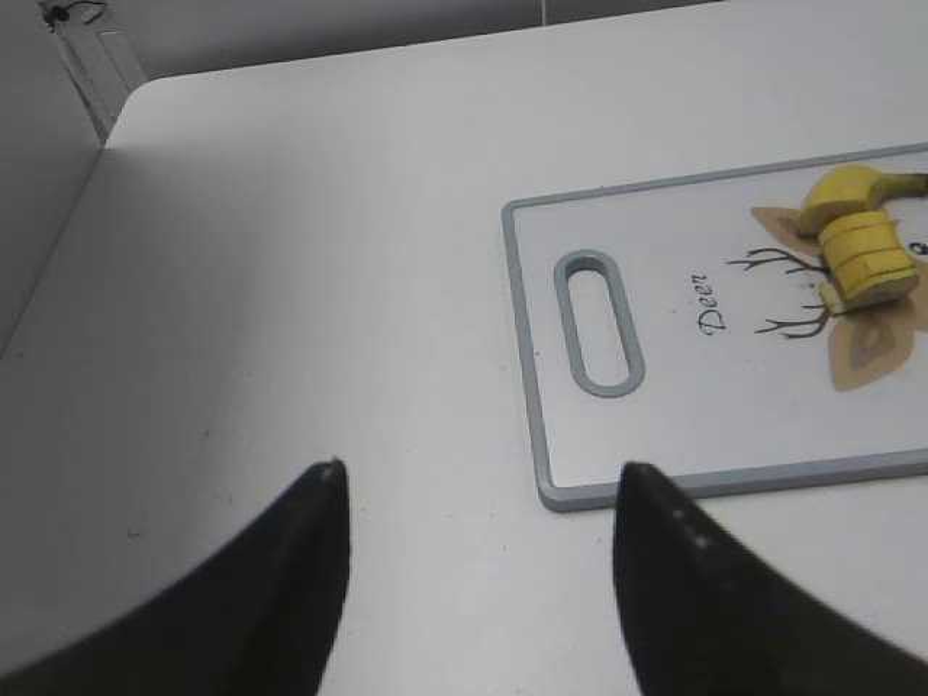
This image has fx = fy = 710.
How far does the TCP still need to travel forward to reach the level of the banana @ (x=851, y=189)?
Approximately 318 mm.
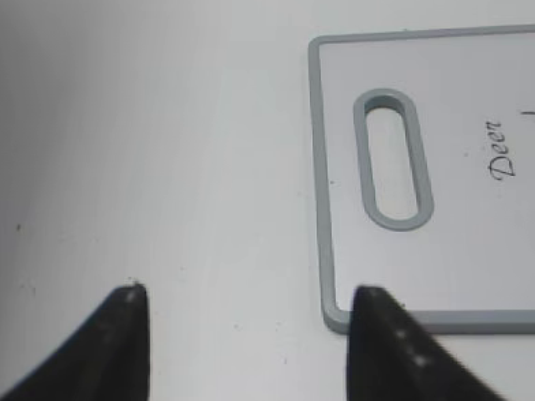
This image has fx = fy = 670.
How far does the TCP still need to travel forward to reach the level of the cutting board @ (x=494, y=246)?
Approximately 226 mm.
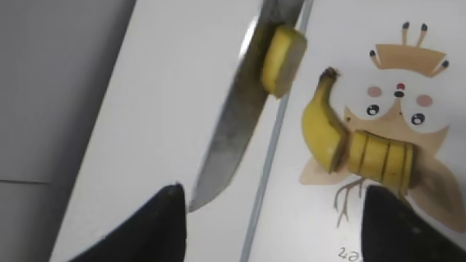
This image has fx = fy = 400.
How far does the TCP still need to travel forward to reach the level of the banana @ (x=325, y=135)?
Approximately 223 mm.
